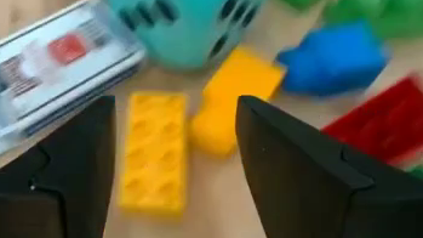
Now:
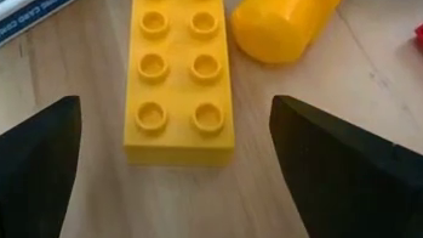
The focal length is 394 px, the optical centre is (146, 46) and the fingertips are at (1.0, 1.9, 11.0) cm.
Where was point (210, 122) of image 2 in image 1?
[170, 194]
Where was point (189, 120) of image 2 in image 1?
[159, 192]
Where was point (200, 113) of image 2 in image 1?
[165, 188]
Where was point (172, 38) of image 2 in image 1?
[151, 138]
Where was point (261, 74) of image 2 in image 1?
[205, 164]
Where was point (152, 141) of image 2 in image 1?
[135, 204]
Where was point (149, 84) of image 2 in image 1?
[135, 168]
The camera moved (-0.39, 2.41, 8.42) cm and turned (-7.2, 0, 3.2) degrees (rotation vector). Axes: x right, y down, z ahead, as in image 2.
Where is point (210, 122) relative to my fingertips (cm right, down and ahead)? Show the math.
In image 1: (170, 194)
Lens distortion: small
Without the rotation = (170, 194) rotated by (7.2, 0, -3.2) degrees = (176, 138)
Shift in x = 176 - 210 = -34 px
Pixels from centre = 176 - 146 = 30 px
Depth = (focal length * move right - pixels from centre * move ahead) / shift = (394 * (-0.39) - 30 * 8.42) / (-34) = (-153.66 - 252.6) / (-34) = -406.26 / (-34) = 11.9 cm
Right of the camera = (x - centre x) * depth / focal length = (210 - 146) * 11.9 / 394 = 1.9 cm
Down from the camera = (y - centre y) * depth / focal length = (122 - 46) * 11.9 / 394 = 2.3 cm
From the fingertips = (right, down, depth) - fingertips = (1.9, 2.3, 11.9) - (1.0, 1.9, 11.0) = (0.9, 0.4, 0.9) cm
Between the fingers? maybe
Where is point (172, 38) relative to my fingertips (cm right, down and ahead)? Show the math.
In image 1: (151, 138)
Lens distortion: small
Without the rotation = (151, 138) rotated by (7.2, 0, -3.2) degrees = (155, 87)
Shift in y = 87 - 38 = 49 px
Pixels from centre = 87 - 46 = 41 px
Depth = (focal length * move down - pixels from centre * move ahead) / shift = (394 * 2.41 - 41 * 8.42) / 49 = (949.54 - 345.22) / 49 = 604.32 / 49 = 12.3 cm
Right of the camera = (x - centre x) * depth / focal length = (172 - 146) * 12.3 / 394 = 0.8 cm
Down from the camera = (y - centre y) * depth / focal length = (38 - 46) * 12.3 / 394 = -0.2 cm
From the fingertips = (right, down, depth) - fingertips = (0.8, -0.2, 12.3) - (1.0, 1.9, 11.0) = (-0.2, -2.1, 1.3) cm
Between the fingers? no
